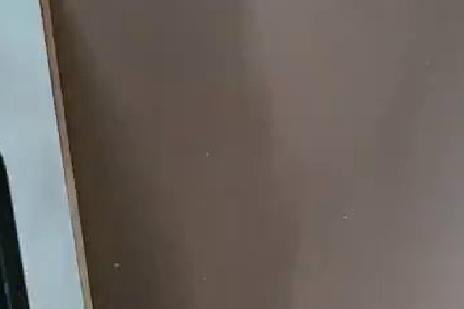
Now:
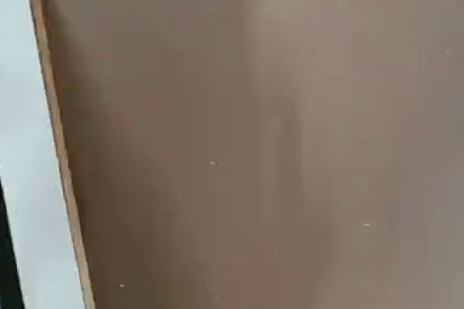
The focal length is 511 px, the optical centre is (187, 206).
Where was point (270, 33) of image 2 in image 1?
[268, 37]
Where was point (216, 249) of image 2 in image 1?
[206, 236]
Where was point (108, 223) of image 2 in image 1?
[104, 208]
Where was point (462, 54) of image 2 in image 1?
[441, 69]
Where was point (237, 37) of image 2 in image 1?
[237, 39]
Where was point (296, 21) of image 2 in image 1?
[293, 28]
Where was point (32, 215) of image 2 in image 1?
[37, 200]
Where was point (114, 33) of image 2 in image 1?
[119, 27]
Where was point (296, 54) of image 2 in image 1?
[291, 59]
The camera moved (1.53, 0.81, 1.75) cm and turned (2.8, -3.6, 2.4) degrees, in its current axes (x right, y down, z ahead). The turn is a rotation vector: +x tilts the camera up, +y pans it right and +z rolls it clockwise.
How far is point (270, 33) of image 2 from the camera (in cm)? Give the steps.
In image 1: (268, 37)
Lens distortion: small
Without the rotation = (268, 37) rotated by (-2.8, 3.6, -2.4) degrees = (293, 59)
Disparity in y = 59 - 33 = 26 px
Pixels from centre = 59 - 206 = -147 px
Depth = (focal length * move down - pixels from centre * move ahead) / disparity = (511 * 0.81 - (-147) * 1.75) / 26 = (413.91 - (-257.25)) / 26 = 671.16 / 26 = 25.8 cm
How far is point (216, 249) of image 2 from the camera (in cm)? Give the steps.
In image 1: (206, 236)
Lens distortion: small
Without the rotation = (206, 236) rotated by (-2.8, 3.6, -2.4) degrees = (240, 260)
Disparity in x = 240 - 216 = 24 px
Pixels from centre = 240 - 187 = 53 px
Depth = (focal length * move right - pixels from centre * move ahead) / disparity = (511 * 1.53 - 53 * 1.75) / 24 = (781.83 - 92.75) / 24 = 689.08 / 24 = 28.7 cm
